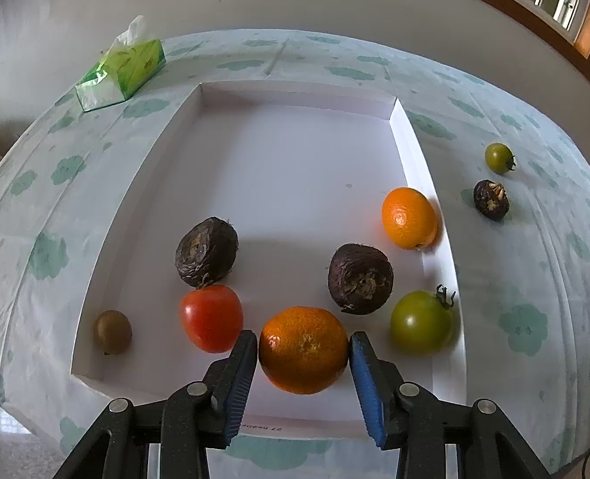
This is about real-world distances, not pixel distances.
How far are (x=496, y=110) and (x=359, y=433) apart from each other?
0.54 metres

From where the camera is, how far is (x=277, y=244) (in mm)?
172

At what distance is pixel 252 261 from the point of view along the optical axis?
16.4cm

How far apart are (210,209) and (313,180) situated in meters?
0.08

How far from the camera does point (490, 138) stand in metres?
0.28

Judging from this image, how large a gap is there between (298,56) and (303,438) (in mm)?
464

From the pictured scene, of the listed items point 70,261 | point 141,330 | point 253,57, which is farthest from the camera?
point 253,57

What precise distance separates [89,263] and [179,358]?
0.11 metres

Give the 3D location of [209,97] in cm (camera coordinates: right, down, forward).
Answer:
(-9.2, -15.6, 25.4)

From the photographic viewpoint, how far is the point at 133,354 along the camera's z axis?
0.13 meters

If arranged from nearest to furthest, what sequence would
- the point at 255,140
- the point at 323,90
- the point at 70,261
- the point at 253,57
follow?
the point at 70,261 → the point at 255,140 → the point at 323,90 → the point at 253,57

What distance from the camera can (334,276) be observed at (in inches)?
5.46

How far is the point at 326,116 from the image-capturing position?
0.26 m

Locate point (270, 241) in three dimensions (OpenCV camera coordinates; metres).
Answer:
(-0.015, 0.001, 0.173)

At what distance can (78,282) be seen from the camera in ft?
0.50

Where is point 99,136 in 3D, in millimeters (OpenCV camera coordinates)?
(-236, -132, 248)

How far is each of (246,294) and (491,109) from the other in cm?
50.7

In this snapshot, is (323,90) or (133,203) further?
(323,90)

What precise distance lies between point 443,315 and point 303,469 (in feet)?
0.36

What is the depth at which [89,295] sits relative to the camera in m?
0.12

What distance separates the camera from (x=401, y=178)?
0.21 metres

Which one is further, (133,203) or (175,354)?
(133,203)
